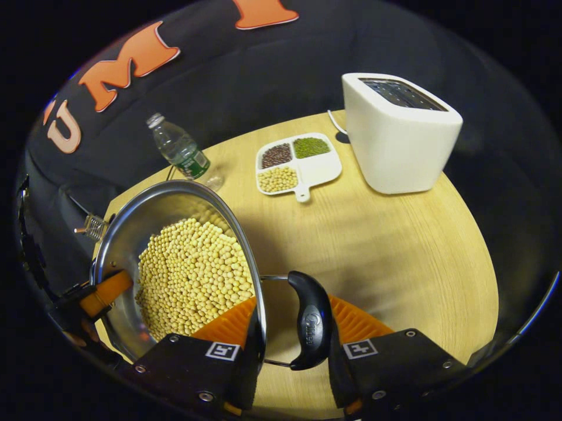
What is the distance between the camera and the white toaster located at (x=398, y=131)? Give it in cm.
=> 15.3
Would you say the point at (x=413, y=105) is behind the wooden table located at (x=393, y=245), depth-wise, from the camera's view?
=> nope
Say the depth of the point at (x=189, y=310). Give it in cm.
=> 16.0
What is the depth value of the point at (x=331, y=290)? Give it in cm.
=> 21.2
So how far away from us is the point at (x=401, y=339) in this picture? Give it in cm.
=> 5.3
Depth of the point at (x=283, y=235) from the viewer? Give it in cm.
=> 28.3
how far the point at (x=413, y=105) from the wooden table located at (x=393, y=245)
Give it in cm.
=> 20.6
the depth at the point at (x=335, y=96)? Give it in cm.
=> 45.7
